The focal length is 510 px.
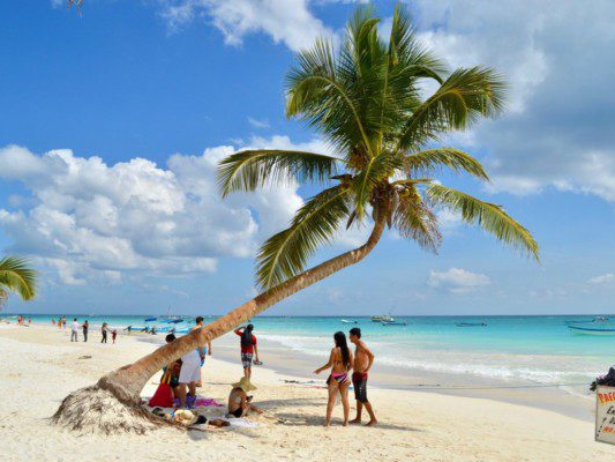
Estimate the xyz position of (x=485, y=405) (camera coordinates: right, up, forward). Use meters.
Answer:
(4.26, -4.19, 12.08)

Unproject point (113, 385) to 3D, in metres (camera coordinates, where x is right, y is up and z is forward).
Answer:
(-2.68, -2.13, 7.09)

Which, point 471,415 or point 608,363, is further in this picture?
point 608,363

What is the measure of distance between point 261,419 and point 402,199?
4307mm

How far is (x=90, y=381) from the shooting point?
12.8m

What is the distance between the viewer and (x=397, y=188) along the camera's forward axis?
8310 millimetres

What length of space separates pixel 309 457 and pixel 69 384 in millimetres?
8075

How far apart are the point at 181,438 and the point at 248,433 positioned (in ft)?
3.16

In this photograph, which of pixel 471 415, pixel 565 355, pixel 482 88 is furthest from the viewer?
pixel 565 355

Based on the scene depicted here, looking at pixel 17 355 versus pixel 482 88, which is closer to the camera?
pixel 482 88

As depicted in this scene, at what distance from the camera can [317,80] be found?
816cm

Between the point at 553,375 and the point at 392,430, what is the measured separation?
14.0 m

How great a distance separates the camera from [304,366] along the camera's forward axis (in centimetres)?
2178

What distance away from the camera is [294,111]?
8484 mm

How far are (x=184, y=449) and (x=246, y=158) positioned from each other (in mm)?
4505

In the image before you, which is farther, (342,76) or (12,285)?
(12,285)

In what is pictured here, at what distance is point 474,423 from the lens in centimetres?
949

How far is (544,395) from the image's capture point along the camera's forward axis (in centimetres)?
1425

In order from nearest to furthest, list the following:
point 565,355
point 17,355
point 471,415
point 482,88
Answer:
point 482,88 < point 471,415 < point 17,355 < point 565,355

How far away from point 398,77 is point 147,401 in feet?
23.6

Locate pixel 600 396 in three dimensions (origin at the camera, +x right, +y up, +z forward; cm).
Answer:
(316, -178, 540)

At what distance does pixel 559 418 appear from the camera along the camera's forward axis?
10.8 metres

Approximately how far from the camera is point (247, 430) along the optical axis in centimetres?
741
